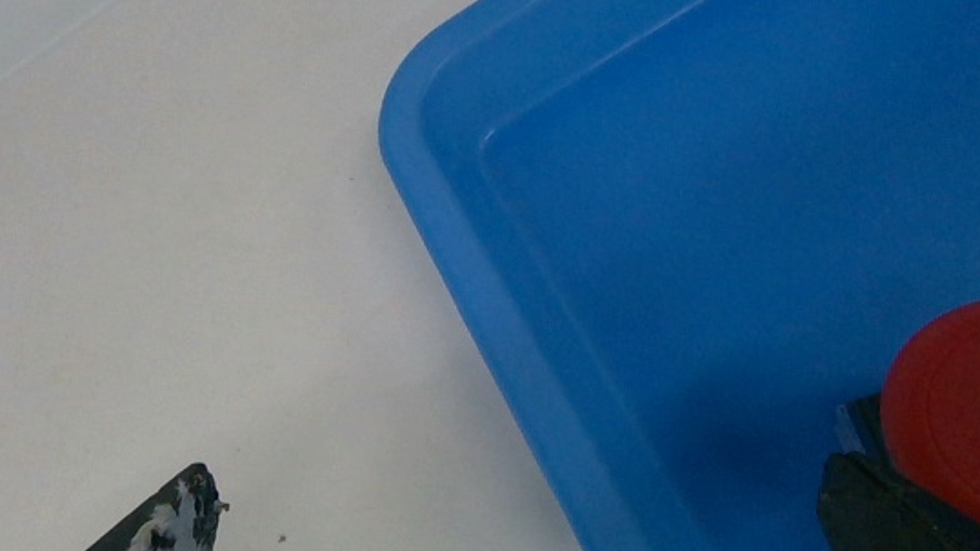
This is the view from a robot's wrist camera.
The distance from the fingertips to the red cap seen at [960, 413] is 6.6 centimeters.
